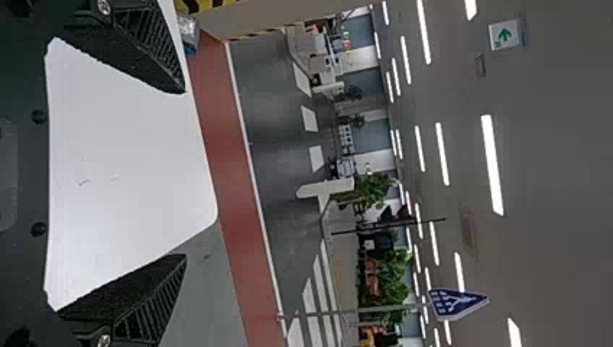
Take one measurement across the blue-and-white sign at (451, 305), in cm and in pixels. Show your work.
Actual size ≈ 45.8 cm
Edge pixels: (433, 305), (486, 305)
Size in pixels = 486 - 433 = 53 px
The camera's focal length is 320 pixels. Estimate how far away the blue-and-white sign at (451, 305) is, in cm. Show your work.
Distance from the camera = focal length · actual size / size in pixels = 320 · 45.8 / 53 = 276.5 cm
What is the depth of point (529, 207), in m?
3.161
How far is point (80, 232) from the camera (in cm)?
36.6
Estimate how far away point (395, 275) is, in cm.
1007.1
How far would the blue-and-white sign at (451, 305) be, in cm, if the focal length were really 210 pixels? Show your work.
Distance from the camera = focal length · actual size / size in pixels = 210 · 45.8 / 53 = 181.5 cm
